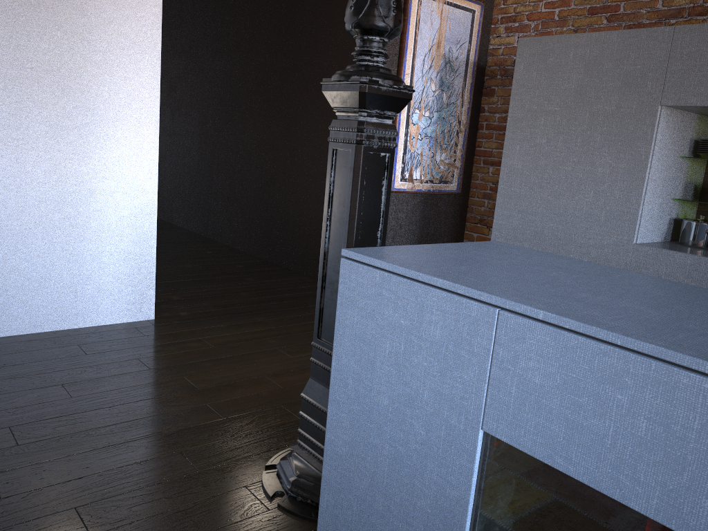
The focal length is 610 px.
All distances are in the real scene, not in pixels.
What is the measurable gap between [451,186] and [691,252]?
1984 millimetres

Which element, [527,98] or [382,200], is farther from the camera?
[527,98]

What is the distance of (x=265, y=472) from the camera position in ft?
6.62

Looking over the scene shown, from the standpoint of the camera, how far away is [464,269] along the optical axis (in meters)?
1.39

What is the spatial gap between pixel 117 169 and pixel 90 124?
0.85 feet

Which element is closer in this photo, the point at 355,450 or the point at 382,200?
the point at 355,450

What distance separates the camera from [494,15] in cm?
472

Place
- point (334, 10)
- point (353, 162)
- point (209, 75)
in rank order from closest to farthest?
1. point (353, 162)
2. point (334, 10)
3. point (209, 75)

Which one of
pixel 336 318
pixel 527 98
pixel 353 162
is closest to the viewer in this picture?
pixel 336 318

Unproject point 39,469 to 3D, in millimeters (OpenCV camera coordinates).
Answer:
(-994, 632, 1936)

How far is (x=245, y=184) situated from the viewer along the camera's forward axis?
5.61m

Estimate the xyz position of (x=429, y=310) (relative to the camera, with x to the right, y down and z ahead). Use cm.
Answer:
(16, 9, 130)

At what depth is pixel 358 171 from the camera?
1.73 meters

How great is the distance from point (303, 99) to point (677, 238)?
285cm

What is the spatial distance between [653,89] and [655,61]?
138mm

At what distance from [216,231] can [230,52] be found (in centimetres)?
169

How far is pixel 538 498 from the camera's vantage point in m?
1.13

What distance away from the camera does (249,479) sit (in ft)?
6.53

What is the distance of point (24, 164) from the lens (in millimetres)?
2927

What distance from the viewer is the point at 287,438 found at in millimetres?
2285

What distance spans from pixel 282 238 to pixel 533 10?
261 centimetres

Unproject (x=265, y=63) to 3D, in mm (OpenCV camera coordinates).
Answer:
(-757, -1758, 5227)
